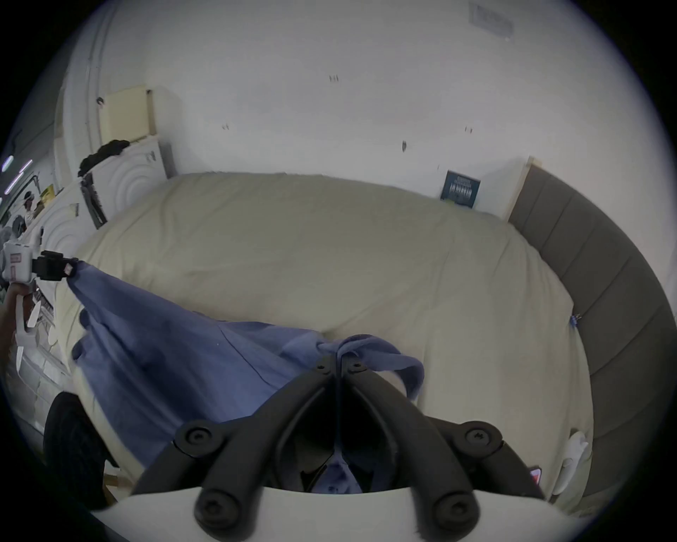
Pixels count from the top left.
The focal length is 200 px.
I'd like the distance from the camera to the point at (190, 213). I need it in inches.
~22.2 in.

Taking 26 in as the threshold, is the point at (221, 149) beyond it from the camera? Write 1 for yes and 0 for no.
1

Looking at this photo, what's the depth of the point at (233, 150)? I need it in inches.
~36.7 in.

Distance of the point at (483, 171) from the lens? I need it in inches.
~27.6 in.

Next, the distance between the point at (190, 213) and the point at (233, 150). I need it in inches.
~25.0 in.

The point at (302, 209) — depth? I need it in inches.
~23.0 in.

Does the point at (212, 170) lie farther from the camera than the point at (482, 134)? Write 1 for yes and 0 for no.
1

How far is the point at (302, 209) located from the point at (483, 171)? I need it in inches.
~33.4 in.

